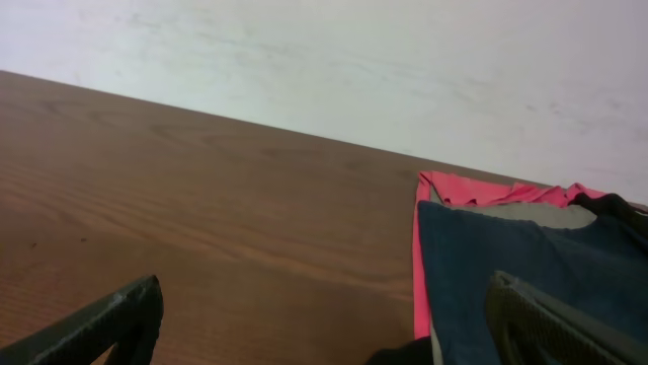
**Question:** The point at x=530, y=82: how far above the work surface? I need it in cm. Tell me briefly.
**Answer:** It's 16.4 cm up.

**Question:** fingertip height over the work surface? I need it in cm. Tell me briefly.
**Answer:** The tips are 16.7 cm up.

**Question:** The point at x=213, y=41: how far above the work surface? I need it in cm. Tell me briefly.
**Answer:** Its height is 13.0 cm.

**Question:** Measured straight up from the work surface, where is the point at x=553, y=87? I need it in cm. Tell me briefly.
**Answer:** Its height is 16.3 cm.

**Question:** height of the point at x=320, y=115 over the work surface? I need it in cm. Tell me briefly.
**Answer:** It's 4.1 cm up.

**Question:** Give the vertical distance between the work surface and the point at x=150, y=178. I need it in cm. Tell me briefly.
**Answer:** Its height is 0.0 cm.

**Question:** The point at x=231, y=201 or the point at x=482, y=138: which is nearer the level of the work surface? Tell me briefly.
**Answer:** It's the point at x=231, y=201.

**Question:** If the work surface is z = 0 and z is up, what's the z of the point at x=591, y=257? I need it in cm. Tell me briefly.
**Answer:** Its height is 2.5 cm.

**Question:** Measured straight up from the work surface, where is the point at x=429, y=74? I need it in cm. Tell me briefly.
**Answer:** It's 14.5 cm up.

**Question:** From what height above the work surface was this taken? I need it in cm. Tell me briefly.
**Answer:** The camera is at 24.5 cm.

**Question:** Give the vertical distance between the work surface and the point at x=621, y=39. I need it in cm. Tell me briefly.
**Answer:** Its height is 24.2 cm.

